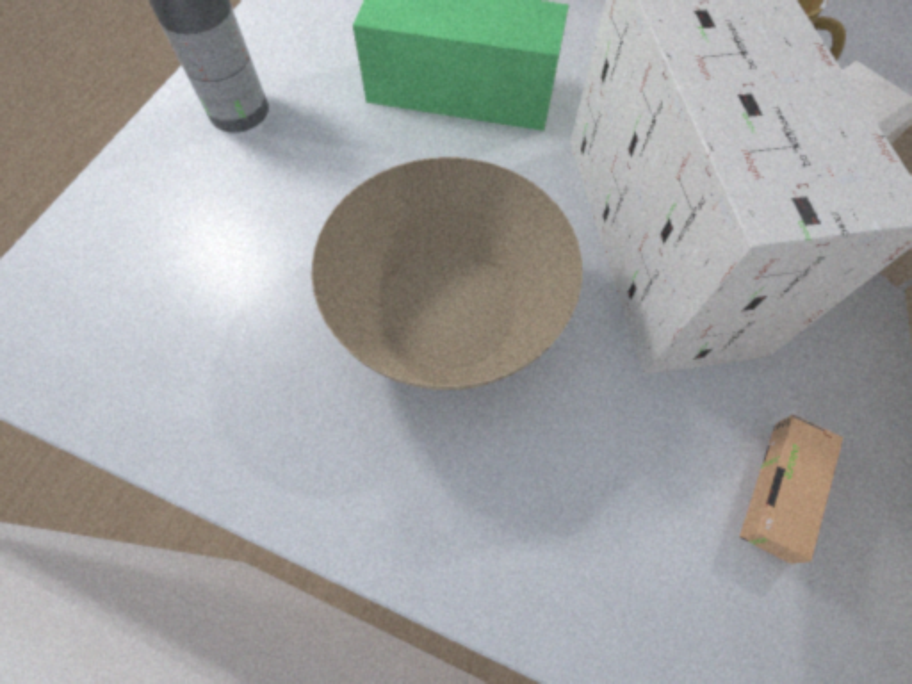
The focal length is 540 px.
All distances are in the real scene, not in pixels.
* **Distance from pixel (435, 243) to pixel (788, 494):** 31.4 centimetres
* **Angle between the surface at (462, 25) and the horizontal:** 0°
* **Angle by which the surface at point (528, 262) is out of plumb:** 37°
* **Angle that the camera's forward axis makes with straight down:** 25°
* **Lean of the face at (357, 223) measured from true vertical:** 25°
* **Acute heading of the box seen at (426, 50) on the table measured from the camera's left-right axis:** 12°
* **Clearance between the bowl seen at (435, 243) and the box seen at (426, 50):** 11.5 centimetres
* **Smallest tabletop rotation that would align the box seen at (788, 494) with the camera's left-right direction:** 61°
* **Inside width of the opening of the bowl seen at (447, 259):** 18.5 centimetres
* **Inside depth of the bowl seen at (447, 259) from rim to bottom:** 6.8 centimetres
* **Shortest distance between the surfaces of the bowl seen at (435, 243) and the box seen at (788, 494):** 16.9 centimetres
